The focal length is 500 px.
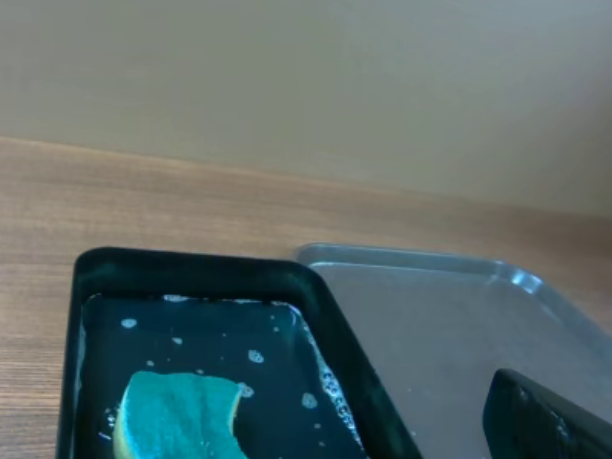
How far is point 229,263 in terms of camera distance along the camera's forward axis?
0.37 metres

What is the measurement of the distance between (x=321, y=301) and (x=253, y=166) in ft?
0.98

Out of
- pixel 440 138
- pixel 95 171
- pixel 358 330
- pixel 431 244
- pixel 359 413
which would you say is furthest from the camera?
pixel 440 138

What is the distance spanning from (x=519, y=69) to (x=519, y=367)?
425 mm

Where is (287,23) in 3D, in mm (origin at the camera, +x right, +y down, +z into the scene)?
(-22, -234, 564)

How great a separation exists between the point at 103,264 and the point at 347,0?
414 mm

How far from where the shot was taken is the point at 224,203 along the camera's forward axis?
0.54 meters

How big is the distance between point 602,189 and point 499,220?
0.788ft

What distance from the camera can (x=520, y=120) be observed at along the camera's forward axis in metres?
0.74

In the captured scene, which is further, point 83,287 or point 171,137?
point 171,137

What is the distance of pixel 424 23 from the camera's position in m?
0.62

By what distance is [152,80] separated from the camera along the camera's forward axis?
0.55 m

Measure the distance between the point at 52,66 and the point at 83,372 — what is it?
36.6 centimetres

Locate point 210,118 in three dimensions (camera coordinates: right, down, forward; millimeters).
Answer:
(-117, -135, 595)

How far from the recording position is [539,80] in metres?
0.71

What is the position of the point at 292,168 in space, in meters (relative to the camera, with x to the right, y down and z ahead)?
(-0.020, -0.082, 0.667)

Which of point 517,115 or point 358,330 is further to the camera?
point 517,115

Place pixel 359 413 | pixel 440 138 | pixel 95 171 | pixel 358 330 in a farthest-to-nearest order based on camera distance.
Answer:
pixel 440 138
pixel 95 171
pixel 358 330
pixel 359 413

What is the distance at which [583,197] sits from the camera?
86.3 cm

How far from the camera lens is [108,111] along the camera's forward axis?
54.9 cm

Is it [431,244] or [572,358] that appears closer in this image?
[572,358]

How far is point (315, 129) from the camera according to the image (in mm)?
648

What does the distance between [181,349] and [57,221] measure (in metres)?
0.18
